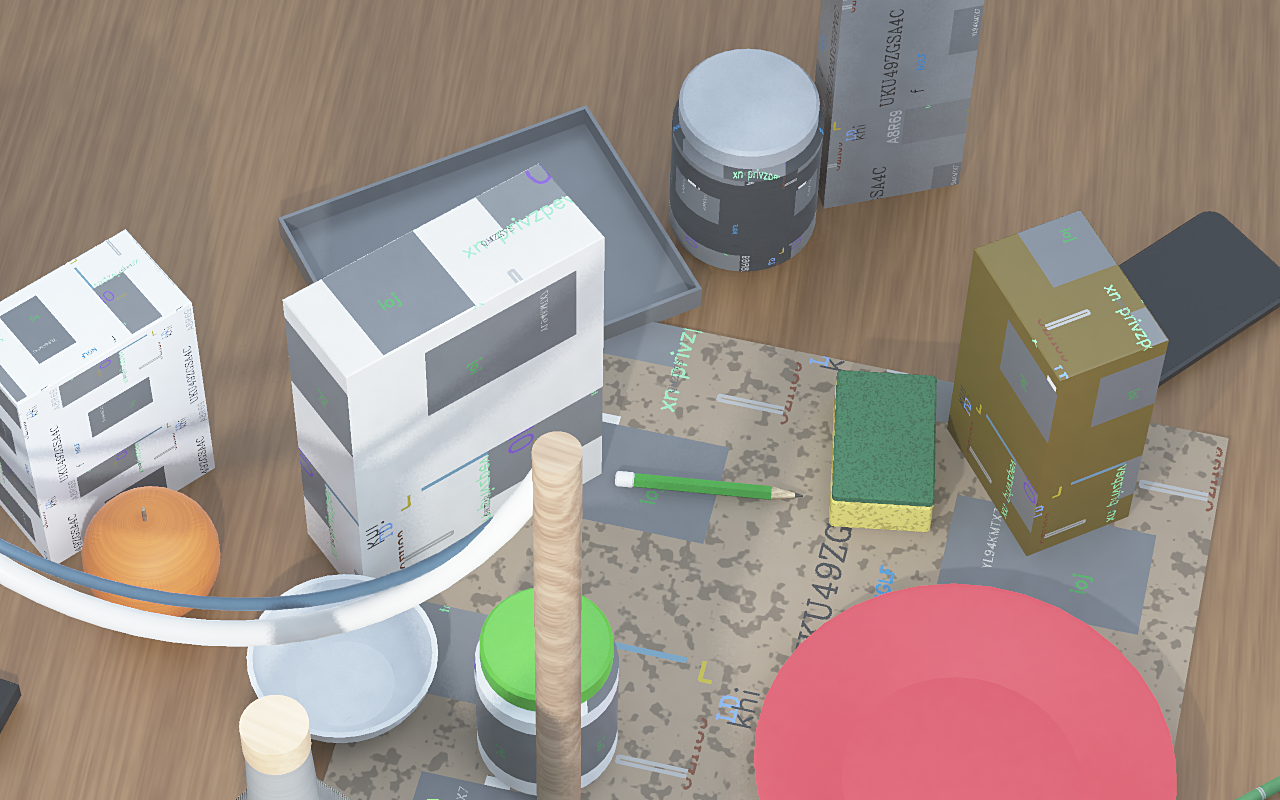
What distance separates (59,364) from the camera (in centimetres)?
183.8

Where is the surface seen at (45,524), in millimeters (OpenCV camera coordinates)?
(-317, 66, 1914)

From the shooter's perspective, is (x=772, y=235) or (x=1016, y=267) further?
(x=772, y=235)

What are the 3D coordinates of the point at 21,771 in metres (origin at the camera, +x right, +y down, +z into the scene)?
(-0.323, 0.194, 1.875)

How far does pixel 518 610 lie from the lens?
1.817 m

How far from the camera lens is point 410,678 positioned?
189.6cm

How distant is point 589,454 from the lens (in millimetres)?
1962

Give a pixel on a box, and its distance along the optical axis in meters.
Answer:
[97, 392], 1.863 meters

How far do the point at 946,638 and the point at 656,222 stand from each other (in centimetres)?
31.9

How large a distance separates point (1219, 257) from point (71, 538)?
26.53 inches

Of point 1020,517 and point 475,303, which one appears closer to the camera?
point 475,303

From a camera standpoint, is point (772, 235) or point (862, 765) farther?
point (772, 235)

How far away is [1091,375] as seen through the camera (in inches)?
72.24

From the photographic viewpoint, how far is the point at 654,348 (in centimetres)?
203.7

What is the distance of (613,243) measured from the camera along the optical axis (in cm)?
208.0

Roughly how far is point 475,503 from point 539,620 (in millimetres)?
361

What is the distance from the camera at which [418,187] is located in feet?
6.896

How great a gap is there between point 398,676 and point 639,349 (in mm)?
255
